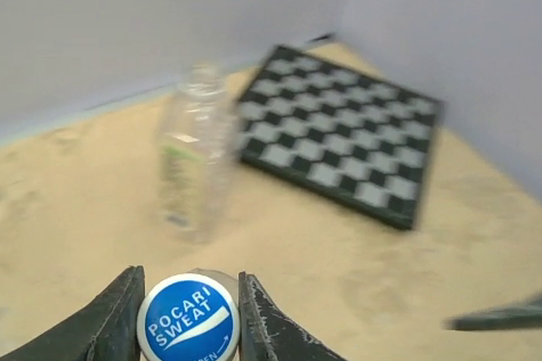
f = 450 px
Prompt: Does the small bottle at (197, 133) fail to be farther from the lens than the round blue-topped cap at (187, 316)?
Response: No.

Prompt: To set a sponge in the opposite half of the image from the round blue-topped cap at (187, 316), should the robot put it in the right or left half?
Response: Right.

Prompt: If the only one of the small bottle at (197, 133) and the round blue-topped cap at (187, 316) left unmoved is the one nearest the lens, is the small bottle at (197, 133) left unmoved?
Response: No.

